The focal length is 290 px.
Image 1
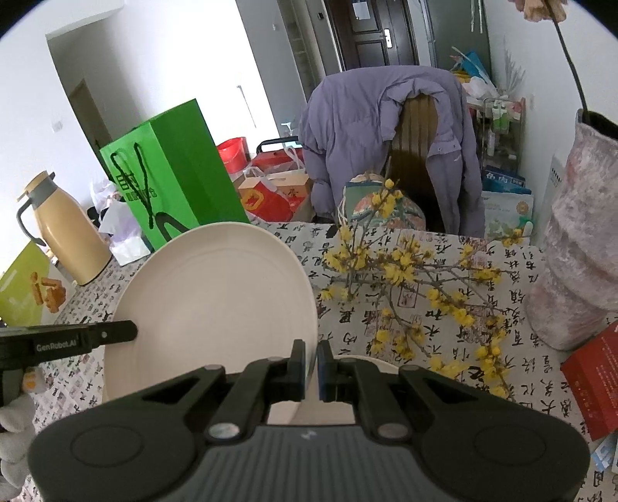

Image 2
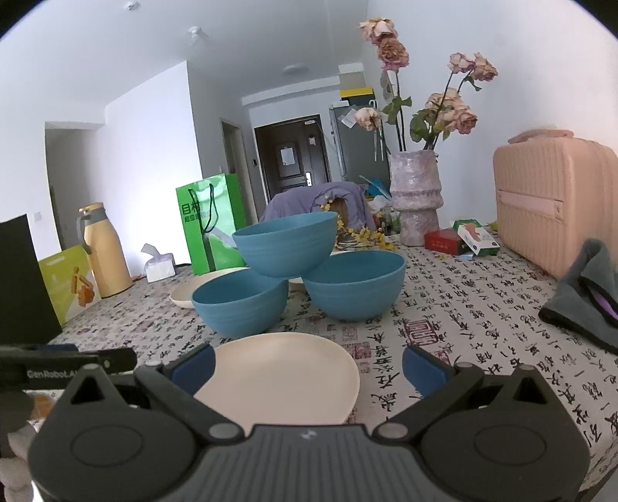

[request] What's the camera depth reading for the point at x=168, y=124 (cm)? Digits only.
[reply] 277.1
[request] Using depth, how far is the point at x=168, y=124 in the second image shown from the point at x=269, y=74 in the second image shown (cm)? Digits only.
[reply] 188.0
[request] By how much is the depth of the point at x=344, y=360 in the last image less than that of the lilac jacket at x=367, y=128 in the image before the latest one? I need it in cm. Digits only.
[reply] 55.6
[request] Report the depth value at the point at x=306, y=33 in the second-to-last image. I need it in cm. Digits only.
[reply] 281.7
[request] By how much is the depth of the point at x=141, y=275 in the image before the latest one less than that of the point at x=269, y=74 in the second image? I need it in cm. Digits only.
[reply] 337.0
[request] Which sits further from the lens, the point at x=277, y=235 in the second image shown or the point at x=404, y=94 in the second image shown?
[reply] point at x=404, y=94 in the second image shown
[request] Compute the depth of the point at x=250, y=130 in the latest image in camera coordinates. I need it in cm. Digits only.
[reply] 475.9
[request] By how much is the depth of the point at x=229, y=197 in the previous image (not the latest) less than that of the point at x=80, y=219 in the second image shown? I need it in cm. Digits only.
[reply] 26.6
